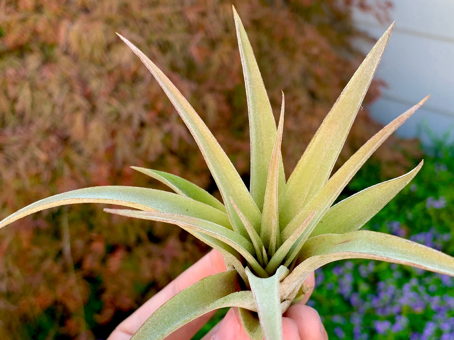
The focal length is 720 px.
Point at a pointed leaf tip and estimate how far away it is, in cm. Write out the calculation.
Location: (206, 147)
Endpoints: (117, 33), (259, 227)
Span in the image = √((259 - 117)² + (227 - 33)²) = 240 px
True span ≈ 7.8 cm
Distance = focal length × true span / span in the image = 720 × 7.8 / 240 = 23.4 cm
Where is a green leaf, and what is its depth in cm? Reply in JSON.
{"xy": [122, 200], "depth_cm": 21.6}
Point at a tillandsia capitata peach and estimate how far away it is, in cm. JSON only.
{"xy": [264, 215], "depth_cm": 23.0}
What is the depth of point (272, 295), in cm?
20.3
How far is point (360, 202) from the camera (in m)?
0.237
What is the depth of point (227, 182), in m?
0.233
